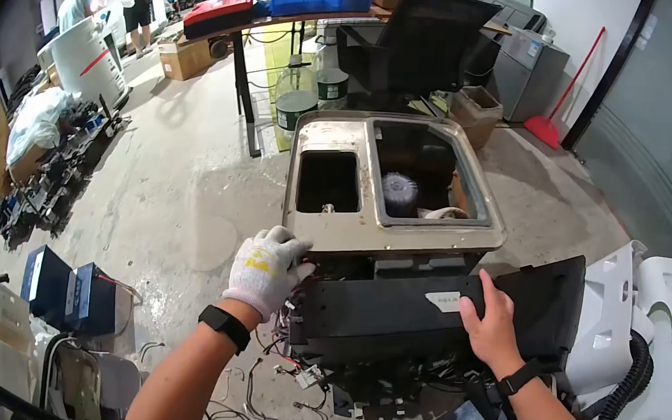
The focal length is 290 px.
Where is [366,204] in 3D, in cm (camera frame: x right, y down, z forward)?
(5.1, -0.9, 48.1)

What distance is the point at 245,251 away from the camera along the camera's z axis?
13.75 inches

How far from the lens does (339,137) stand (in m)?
0.59

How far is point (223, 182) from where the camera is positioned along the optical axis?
133.7 cm

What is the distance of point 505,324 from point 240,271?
1.154 feet

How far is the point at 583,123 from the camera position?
1531mm

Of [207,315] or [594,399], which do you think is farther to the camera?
[594,399]

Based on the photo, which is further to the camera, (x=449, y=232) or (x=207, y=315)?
(x=449, y=232)

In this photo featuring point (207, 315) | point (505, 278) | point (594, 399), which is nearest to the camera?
point (207, 315)

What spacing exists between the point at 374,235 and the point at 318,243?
3.44 inches

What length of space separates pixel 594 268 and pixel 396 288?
2.473ft

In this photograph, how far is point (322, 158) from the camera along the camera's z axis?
178.1 centimetres

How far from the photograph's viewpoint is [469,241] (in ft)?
1.42

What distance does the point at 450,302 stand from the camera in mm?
367

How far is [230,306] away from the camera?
0.29 m

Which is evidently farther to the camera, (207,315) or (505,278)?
(505,278)

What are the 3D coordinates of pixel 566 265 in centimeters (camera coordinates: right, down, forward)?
(73.1, 15.9, 68.5)

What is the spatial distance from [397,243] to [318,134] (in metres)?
0.29

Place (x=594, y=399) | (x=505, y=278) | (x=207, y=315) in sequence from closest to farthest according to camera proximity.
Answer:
1. (x=207, y=315)
2. (x=594, y=399)
3. (x=505, y=278)

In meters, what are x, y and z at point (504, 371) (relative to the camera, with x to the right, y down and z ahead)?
(0.212, 0.205, 0.278)

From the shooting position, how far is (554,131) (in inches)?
66.70

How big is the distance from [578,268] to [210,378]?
96.3cm

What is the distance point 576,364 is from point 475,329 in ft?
1.65
